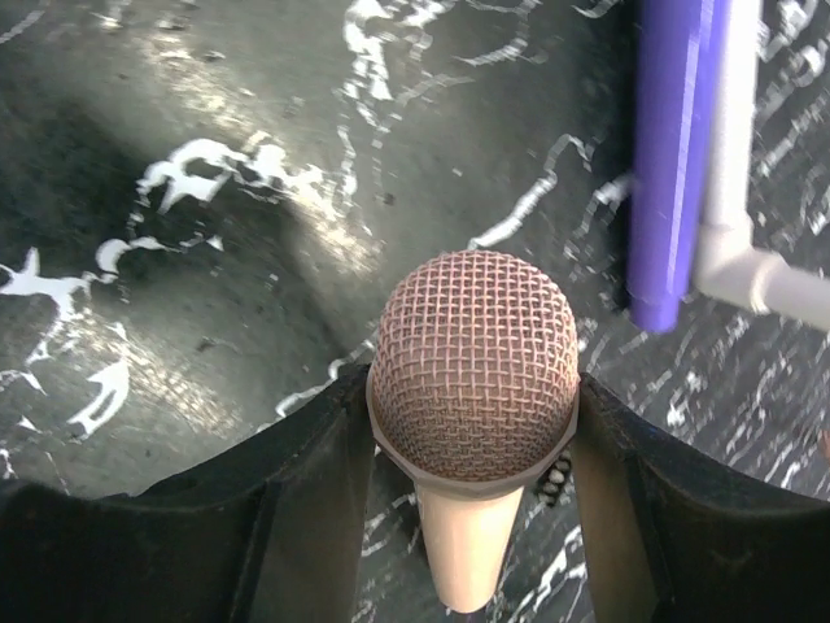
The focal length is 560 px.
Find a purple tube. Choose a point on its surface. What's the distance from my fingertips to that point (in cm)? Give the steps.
Where the fingertips would meet: at (472, 384), depth ≈ 14.9 cm
Purple tube: at (664, 109), depth ≈ 24.4 cm
Forward = object depth - fingertip depth = 24.4 - 14.9 = 9.5 cm
Right of the fingertips ≈ 8.2 cm
Down from the fingertips ≈ -10.8 cm
Distance = √(forward² + right² + down²) = √(9.5² + 8.2² + (-10.8)²) = 16.6 cm
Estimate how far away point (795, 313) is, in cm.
29.4
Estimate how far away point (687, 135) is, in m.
0.249
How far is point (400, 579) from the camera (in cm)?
28.5
